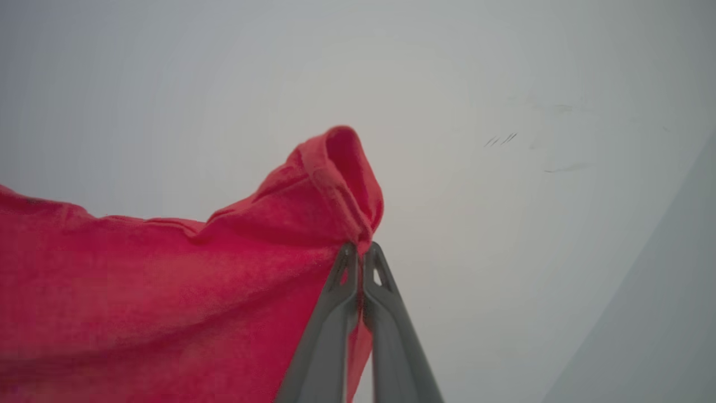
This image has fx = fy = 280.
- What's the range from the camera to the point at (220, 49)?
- 42.1 centimeters
